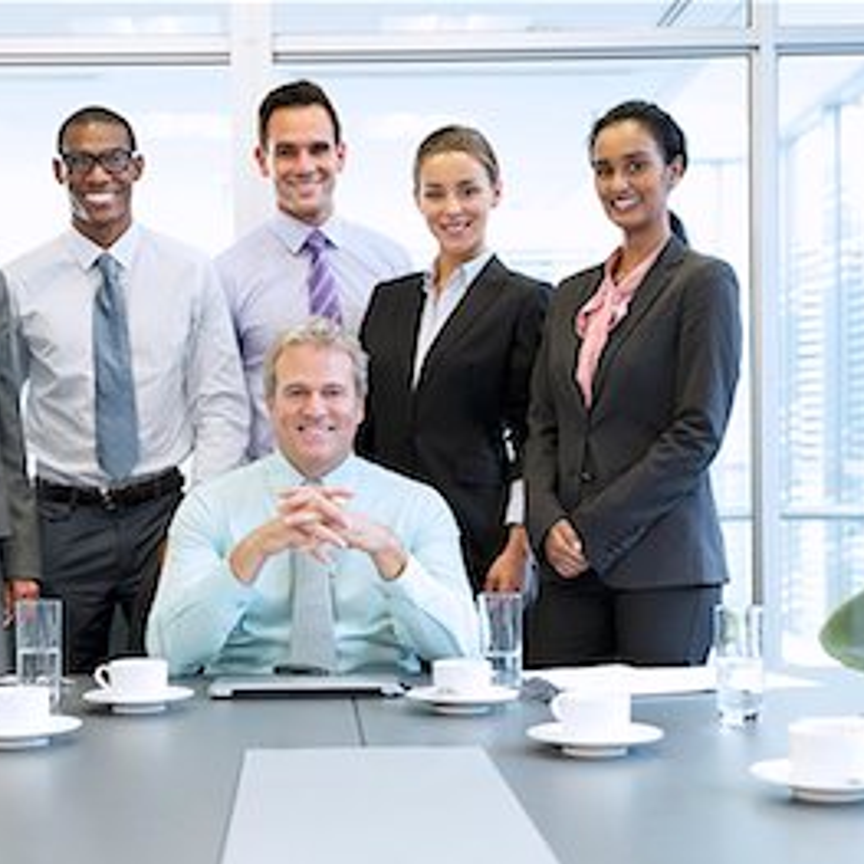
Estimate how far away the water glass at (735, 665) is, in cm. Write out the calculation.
Edge pixels: (738, 605), (738, 726)
Physical size ≈ 15.6 cm
Apparent size = 726 - 605 = 121 px
Focal length ≈ 1600 px
Depth = focal length * physical size / apparent size = 1600 * 15.6 / 121 = 206.3 cm
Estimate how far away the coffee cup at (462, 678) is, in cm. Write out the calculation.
Edge pixels: (431, 676), (492, 676)
Physical size ≈ 8.5 cm
Apparent size = 492 - 431 = 61 px
Depth = focal length * physical size / apparent size = 1600 * 8.5 / 61 = 223.0 cm
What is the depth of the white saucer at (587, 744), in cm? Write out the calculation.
Edge pixels: (526, 735), (664, 736)
Physical size ≈ 15.9 cm
Apparent size = sqrt((664 - 526)^2 + (736 - 735)^2) = 138 px
Depth = focal length * physical size / apparent size = 1600 * 15.9 / 138 = 184.3 cm
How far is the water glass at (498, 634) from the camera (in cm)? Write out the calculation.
Edge pixels: (501, 592), (501, 684)
Physical size ≈ 13.4 cm
Apparent size = 684 - 592 = 92 px
Depth = focal length * physical size / apparent size = 1600 * 13.4 / 92 = 233.0 cm
